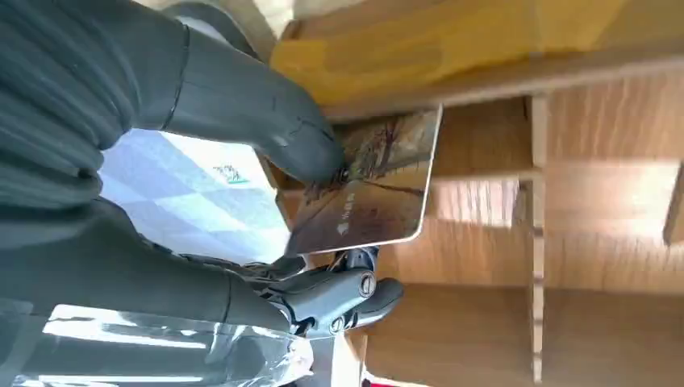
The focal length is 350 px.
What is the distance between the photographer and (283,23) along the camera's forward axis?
17.2cm

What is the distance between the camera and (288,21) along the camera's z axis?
17.1cm

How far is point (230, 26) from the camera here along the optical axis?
0.539 feet

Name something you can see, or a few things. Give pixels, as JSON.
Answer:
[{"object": "brownish picture card", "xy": [370, 185]}]

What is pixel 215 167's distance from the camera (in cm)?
23.9

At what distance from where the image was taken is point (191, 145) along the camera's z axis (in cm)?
22.1

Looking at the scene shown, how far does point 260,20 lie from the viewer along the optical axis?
0.17 meters

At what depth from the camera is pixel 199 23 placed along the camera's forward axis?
0.16 metres
